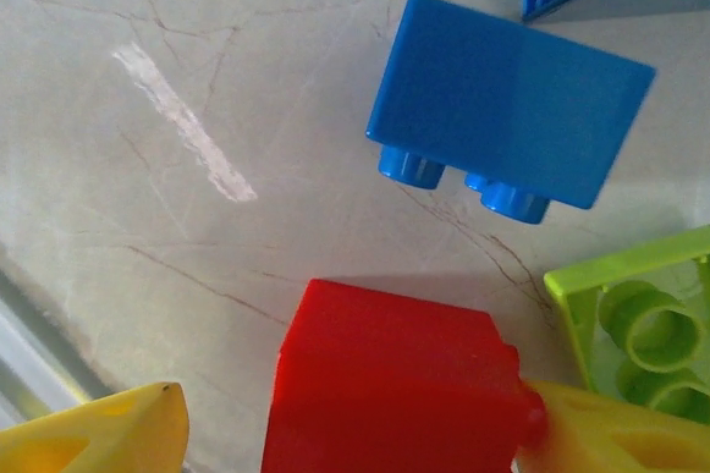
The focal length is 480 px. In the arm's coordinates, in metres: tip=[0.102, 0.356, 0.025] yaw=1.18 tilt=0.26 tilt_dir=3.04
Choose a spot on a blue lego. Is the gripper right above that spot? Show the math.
Blue lego: pixel (506, 102)
Spot straight below the gripper: (346, 406)
Error right in the picture: about 0.022 m
Error up in the picture: about 0.056 m
Picture right, in the arm's axes = (cos(yaw), sin(yaw)) = (cos(1.18), sin(1.18)) = (0.381, 0.925)
Picture up, in the arm's axes = (-sin(yaw), cos(yaw)) = (-0.925, 0.381)
Move = error right * picture right + error up * picture up = 0.022 * (0.381, 0.925) + 0.056 * (-0.925, 0.381) = (-0.043, 0.042) m
New position = tip + move = (0.102, 0.356) + (-0.043, 0.042) = (0.059, 0.398) m
Distance to move = sqrt((-0.043)^2 + 0.042^2) = 0.060 m
Lined up (within 0.02 m)? 0.060 >= 0.02, so no
